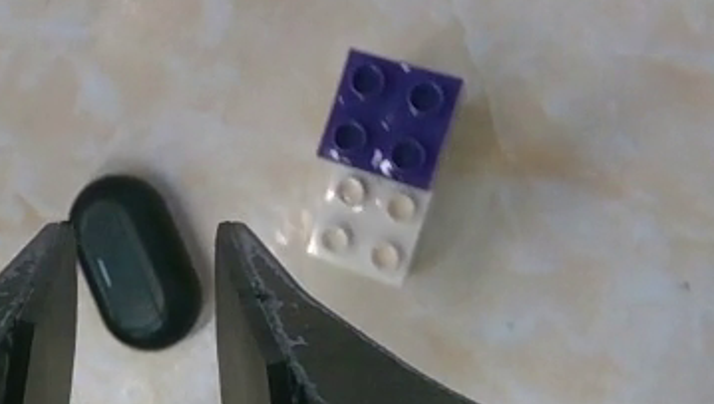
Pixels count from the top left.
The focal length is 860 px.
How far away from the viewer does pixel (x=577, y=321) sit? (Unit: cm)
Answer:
31.1 cm
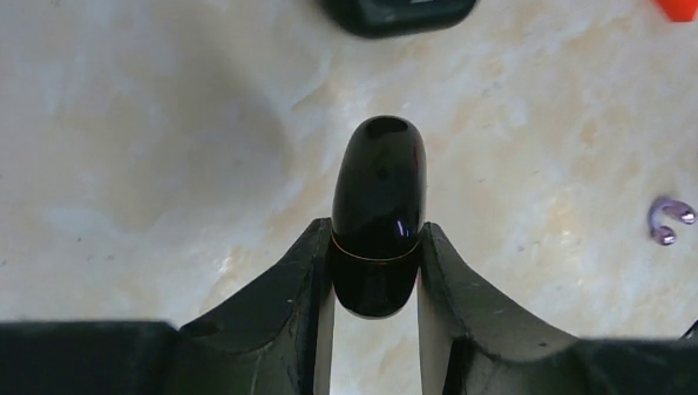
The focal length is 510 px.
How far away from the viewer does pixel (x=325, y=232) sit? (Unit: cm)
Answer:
13.1 cm
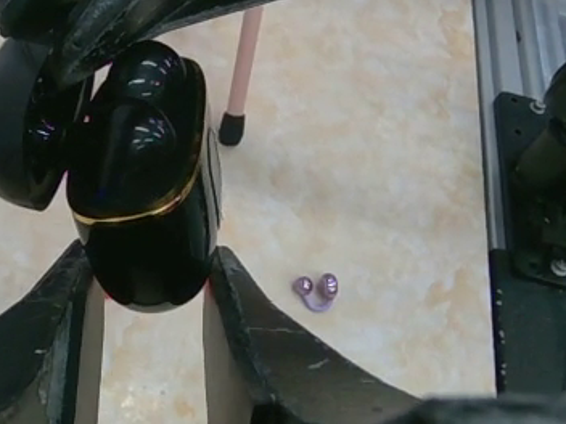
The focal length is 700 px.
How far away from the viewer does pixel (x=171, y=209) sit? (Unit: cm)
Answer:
11.6 cm
